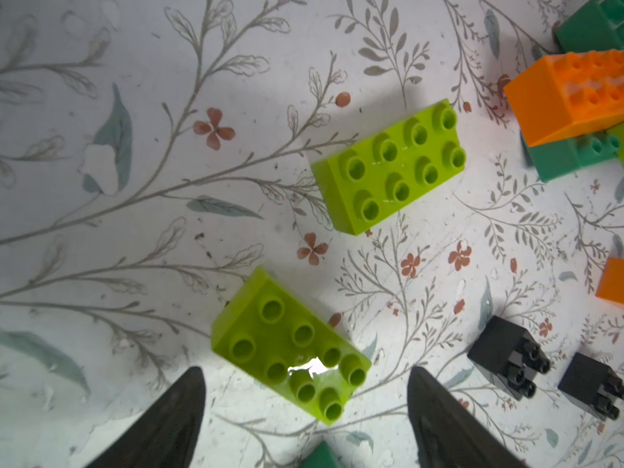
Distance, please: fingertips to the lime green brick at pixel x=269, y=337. 2.0cm.
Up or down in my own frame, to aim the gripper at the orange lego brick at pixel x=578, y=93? Up.
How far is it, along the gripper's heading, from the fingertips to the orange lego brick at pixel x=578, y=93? 6.3cm.
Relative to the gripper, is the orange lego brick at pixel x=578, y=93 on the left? No.
